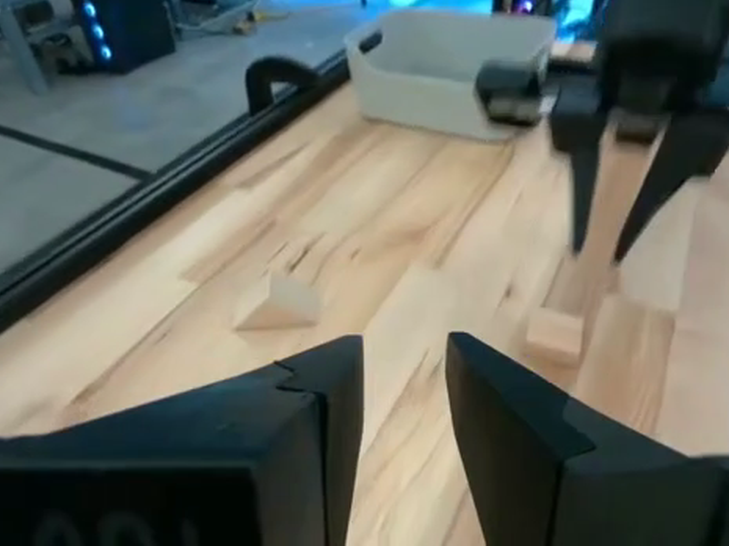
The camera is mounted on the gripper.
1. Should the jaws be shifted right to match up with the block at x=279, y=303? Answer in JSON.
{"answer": false}
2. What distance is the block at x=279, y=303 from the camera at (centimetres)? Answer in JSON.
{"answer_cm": 33.2}
